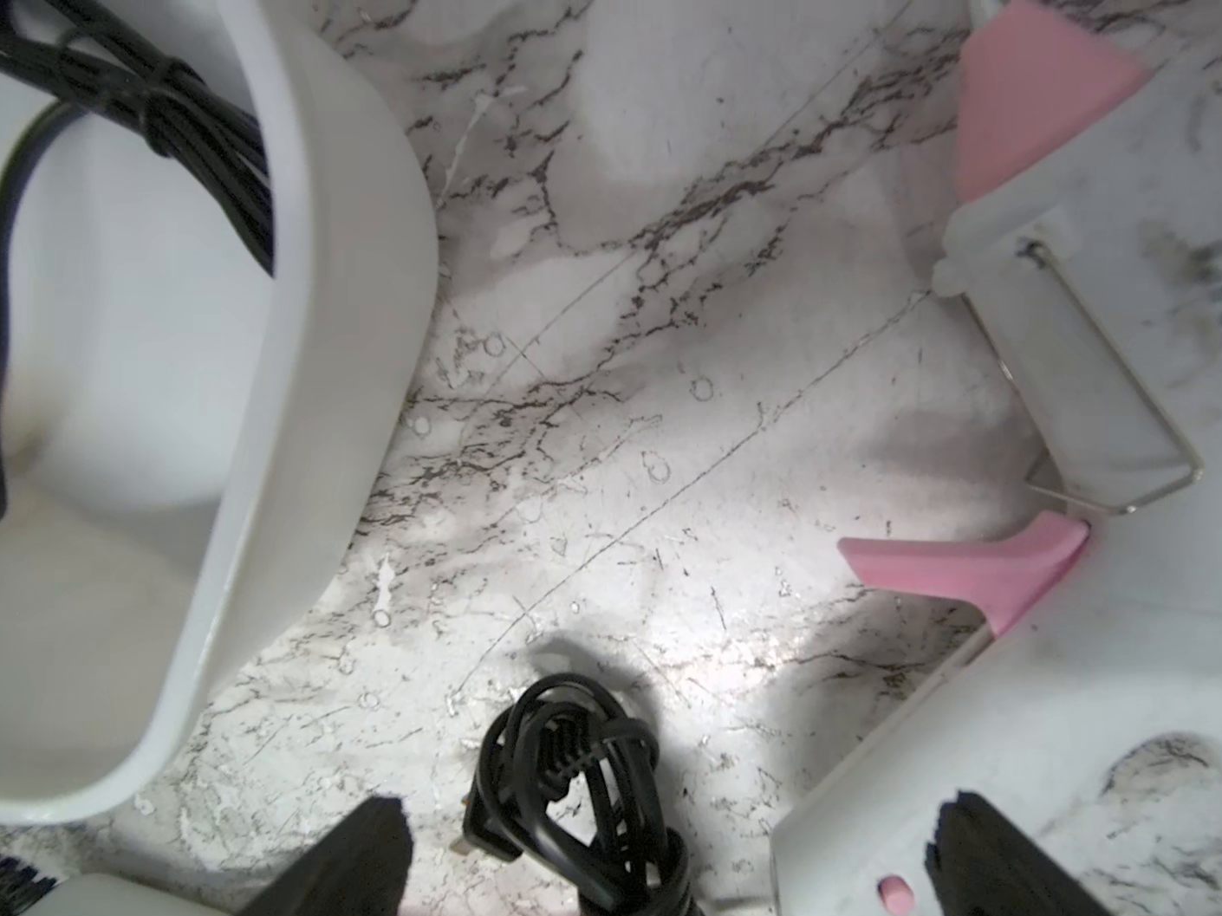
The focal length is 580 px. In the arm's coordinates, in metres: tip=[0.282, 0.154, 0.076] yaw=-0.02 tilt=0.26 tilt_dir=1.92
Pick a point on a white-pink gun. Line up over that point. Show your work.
White-pink gun: at (1166, 541)
Spot straight below the gripper: (699, 643)
Gap right in the image ≈ 0.087 m
Gap up in the image ≈ 0.041 m
Image right, in the arm's axes = (cos(yaw), sin(yaw)) = (cos(-0.02), sin(-0.02)) = (1.000, -0.020)
Image up, in the arm's axes = (-sin(yaw), cos(yaw)) = (0.020, 1.000)
Move = gap right * image right + gap up * image up = 0.087 * (1.000, -0.020) + 0.041 * (0.020, 1.000) = (0.088, 0.039) m
Goal = tip + move = (0.282, 0.154) + (0.088, 0.039) = (0.370, 0.193) m
Distance to move = sqrt(0.088^2 + 0.039^2) = 0.096 m
Lined up already (within 0.02 m)? 0.096 >= 0.02, so no
